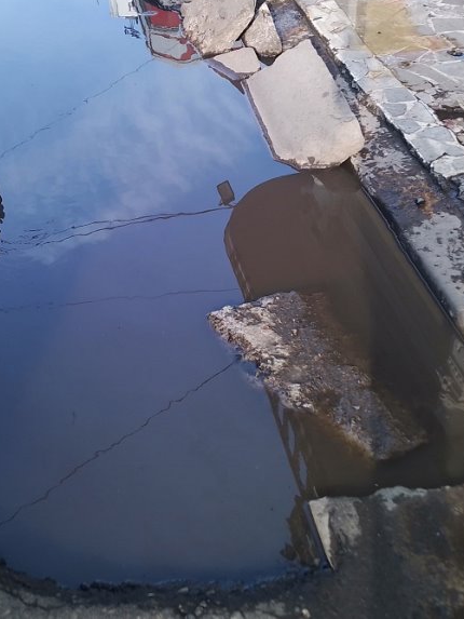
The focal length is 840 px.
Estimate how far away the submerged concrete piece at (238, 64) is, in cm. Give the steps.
Edges: (210, 66), (254, 50)
True size ≈ 29.1 cm
Apparent size = √((254 - 210)² + (66 - 50)²) = 47 px
Distance = focal length × true size / apparent size = 840 × 29.1 / 47 = 520.1 cm
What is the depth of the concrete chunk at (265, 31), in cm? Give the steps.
Edges: (259, 4), (278, 55)
True size ≈ 34.2 cm
Apparent size = √((278 - 259)² + (55 - 4)²) = 54 px
Distance = focal length × true size / apparent size = 840 × 34.2 / 54 = 532.0 cm
